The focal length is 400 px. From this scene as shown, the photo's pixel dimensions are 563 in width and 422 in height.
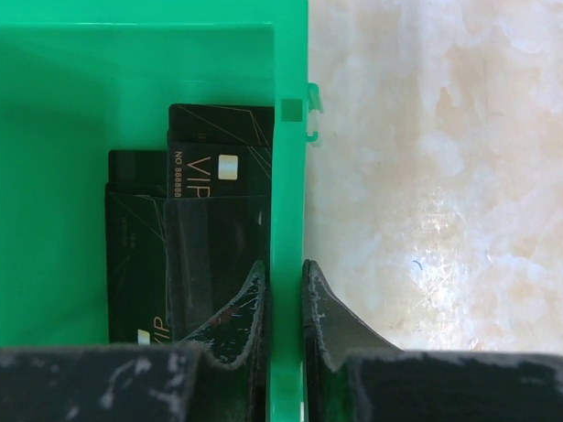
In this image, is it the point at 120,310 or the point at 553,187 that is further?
the point at 120,310

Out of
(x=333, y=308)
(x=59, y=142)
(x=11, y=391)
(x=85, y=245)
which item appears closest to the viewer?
(x=11, y=391)

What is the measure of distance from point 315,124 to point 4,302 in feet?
0.494

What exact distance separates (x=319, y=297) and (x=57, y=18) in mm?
118

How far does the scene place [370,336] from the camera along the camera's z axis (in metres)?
0.079

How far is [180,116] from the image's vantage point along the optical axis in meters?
0.179

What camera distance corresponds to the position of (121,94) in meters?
0.195

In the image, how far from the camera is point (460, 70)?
184mm

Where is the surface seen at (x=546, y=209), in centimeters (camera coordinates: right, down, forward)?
(12.9, -0.1, 18.5)

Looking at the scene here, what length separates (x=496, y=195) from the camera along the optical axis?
18.8 cm

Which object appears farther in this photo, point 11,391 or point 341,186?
point 341,186

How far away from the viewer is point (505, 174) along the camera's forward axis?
0.186m

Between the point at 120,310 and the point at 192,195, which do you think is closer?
the point at 192,195

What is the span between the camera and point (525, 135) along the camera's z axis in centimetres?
18.3

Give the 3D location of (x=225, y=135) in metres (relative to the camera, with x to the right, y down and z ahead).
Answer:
(-0.025, -0.034, 0.181)

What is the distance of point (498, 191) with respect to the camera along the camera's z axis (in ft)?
0.615

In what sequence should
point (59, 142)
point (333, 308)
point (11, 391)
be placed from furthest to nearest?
point (59, 142) > point (333, 308) > point (11, 391)

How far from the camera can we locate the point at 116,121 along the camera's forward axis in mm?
200

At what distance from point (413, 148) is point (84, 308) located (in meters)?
0.178

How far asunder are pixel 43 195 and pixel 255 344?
13.7 centimetres

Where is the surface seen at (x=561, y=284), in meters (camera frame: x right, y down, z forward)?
(0.139, 0.036, 0.188)

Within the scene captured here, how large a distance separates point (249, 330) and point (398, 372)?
0.182 ft

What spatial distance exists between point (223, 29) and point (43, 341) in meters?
0.148
